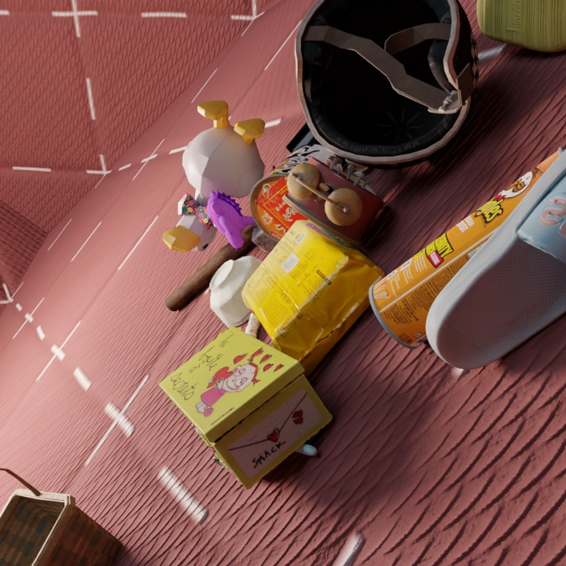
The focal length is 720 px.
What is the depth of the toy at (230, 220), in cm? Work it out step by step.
Edges: (207, 202), (244, 242)
True size: about 8.8 cm
Size in pixels = sqrt((244 - 207)^2 + (242 - 202)^2) = 54 px
Distance from the camera = focal length * true size / size in pixels = 720 * 8.8 / 54 = 117.3 cm
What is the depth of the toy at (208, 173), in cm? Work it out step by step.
Edges: (223, 100), (184, 252)
True size: about 27.6 cm
Size in pixels = sqrt((223 - 184)^2 + (252 - 100)^2) = 157 px
Distance from the camera = focal length * true size / size in pixels = 720 * 27.6 / 157 = 126.6 cm
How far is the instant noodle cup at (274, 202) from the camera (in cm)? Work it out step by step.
Edges: (253, 229), (339, 158)
True size: about 16.4 cm
Size in pixels = sqrt((339 - 253)^2 + (229 - 158)^2) = 112 px
Distance from the camera = focal length * true size / size in pixels = 720 * 16.4 / 112 = 105.4 cm
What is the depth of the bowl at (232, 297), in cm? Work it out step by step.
Edges: (244, 256), (228, 327)
True size: about 11.1 cm
Size in pixels = sqrt((244 - 228)^2 + (327 - 256)^2) = 73 px
Distance from the camera = focal length * true size / size in pixels = 720 * 11.1 / 73 = 109.5 cm
